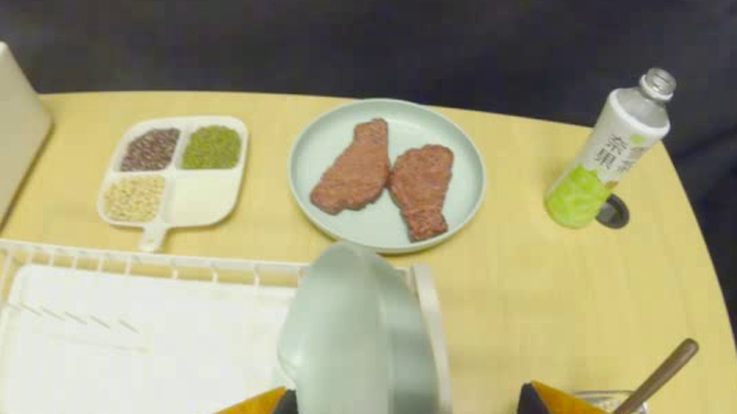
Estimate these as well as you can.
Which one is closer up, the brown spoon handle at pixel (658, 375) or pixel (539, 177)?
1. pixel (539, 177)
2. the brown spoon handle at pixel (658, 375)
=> 2. the brown spoon handle at pixel (658, 375)
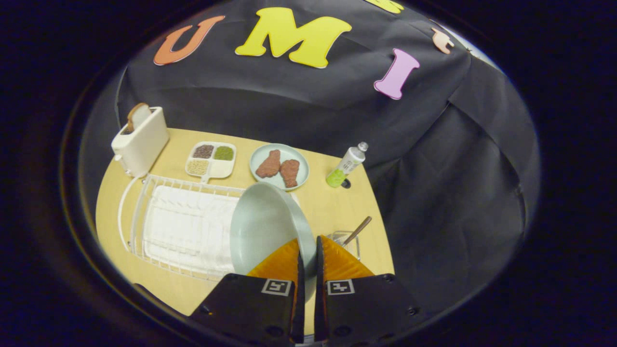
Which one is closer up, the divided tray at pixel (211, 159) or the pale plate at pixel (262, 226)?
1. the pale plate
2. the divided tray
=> 1. the pale plate
